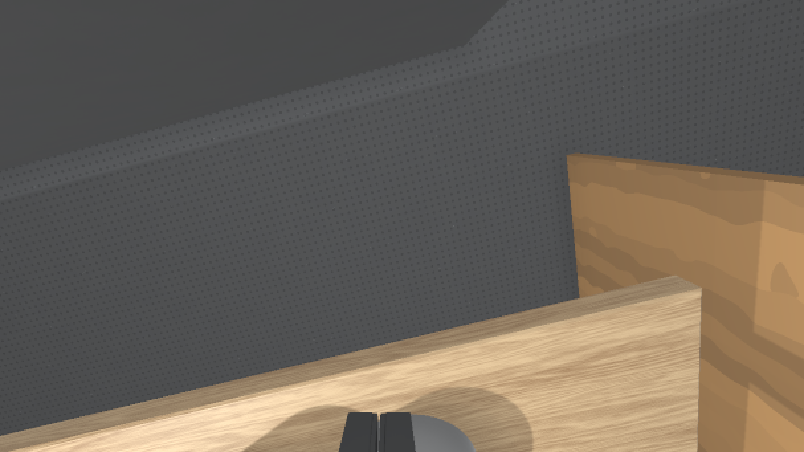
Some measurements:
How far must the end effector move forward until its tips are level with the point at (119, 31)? Estimated 23.7 centimetres.
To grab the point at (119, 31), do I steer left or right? I'd say left.
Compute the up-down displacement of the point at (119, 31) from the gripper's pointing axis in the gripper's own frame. 15.6 centimetres up in the tool frame.
